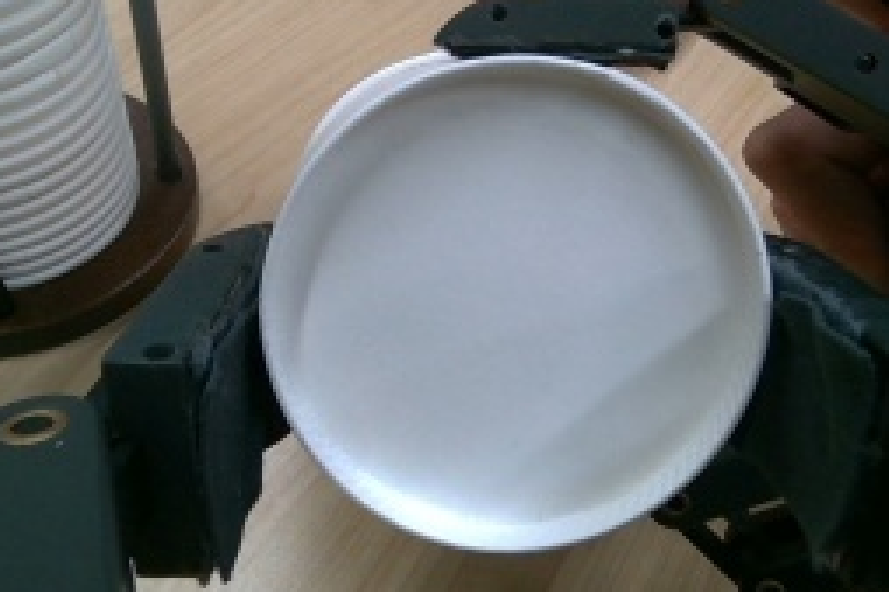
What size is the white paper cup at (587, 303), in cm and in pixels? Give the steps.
Actual size ≈ 5.7 cm
Edges: (264, 303), (768, 303)
Apparent size = 768 - 264 = 504 px
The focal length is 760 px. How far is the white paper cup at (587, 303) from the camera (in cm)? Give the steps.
Depth = focal length × actual size / apparent size = 760 × 5.7 / 504 = 8.6 cm
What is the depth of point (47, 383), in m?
0.198
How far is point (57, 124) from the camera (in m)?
0.178
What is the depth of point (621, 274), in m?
0.088
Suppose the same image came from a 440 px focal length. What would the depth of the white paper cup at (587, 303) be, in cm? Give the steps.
Depth = focal length × actual size / apparent size = 440 × 5.7 / 504 = 5.0 cm
